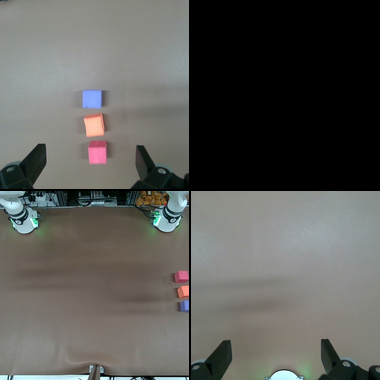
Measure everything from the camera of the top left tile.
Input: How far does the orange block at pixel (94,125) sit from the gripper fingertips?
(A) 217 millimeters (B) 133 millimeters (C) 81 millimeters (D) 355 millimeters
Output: D
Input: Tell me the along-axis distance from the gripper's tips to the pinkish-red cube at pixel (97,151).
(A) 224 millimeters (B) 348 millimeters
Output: B
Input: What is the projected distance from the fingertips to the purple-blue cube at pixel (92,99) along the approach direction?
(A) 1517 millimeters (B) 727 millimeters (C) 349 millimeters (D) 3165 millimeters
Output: C
